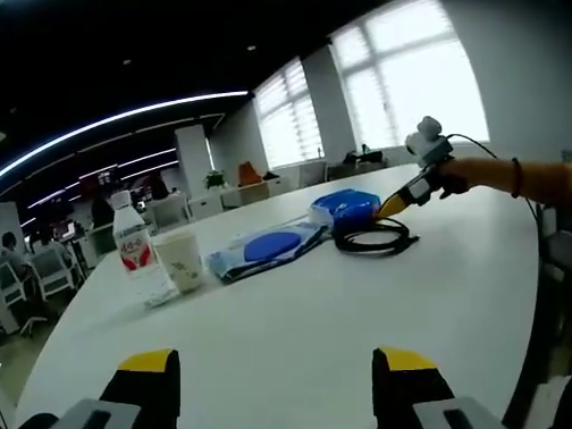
What is the distance between the camera and the spot at (334,114)? (Unit: feet) Leave out the unit.
Answer: 10.5
What's farther from the viewpoint: the spot at (335,148) or the spot at (376,186)?
Answer: spot at (335,148)
Estimate the distance between the camera and the spot at (417,313). (Unit: feet) Leave out the unit.
Answer: 0.6
How much distance separates the camera from the spot at (218,111)? (Unit: feet) Leave out the unit.
Answer: 17.3
The spot at (211,200): less than 20 feet from camera?
Answer: Yes.
